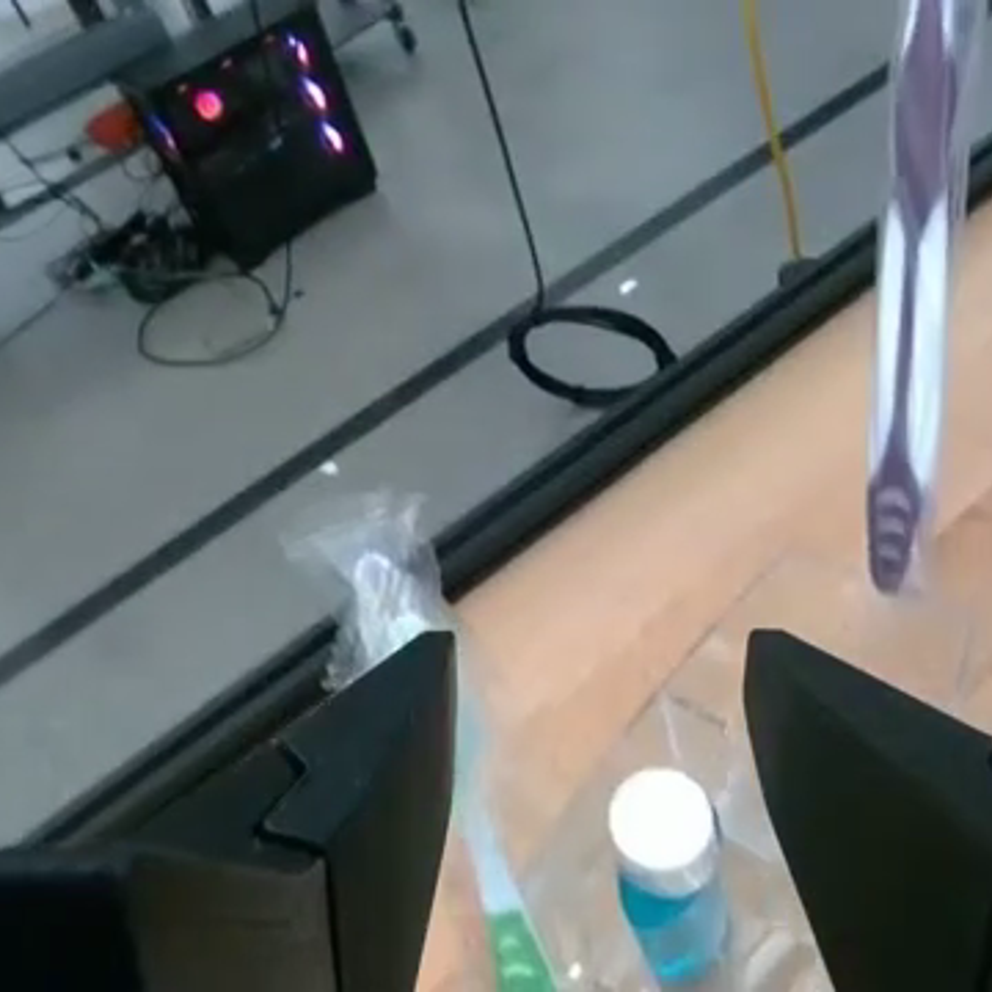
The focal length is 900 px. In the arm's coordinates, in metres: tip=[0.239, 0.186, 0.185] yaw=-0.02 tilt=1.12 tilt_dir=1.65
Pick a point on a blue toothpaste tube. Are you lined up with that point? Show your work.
Blue toothpaste tube: pixel (659, 844)
Going straight down, the gripper lands: below the picture
Error right in the picture ≈ 0.002 m
Error up in the picture ≈ 0.015 m
Picture right, in the arm's axes = (cos(yaw), sin(yaw)) = (cos(-0.02), sin(-0.02)) = (1.000, -0.020)
Picture up, in the arm's axes = (-sin(yaw), cos(yaw)) = (0.020, 1.000)
Move = error right * picture right + error up * picture up = 0.002 * (1.000, -0.020) + 0.015 * (0.020, 1.000) = (0.002, 0.015) m
New position = tip + move = (0.239, 0.186) + (0.002, 0.015) = (0.241, 0.201) m
Length of the move = sqrt(0.002^2 + 0.015^2) = 0.015 m
Lined up (within 0.02 m)? 0.015 < 0.02, so yes
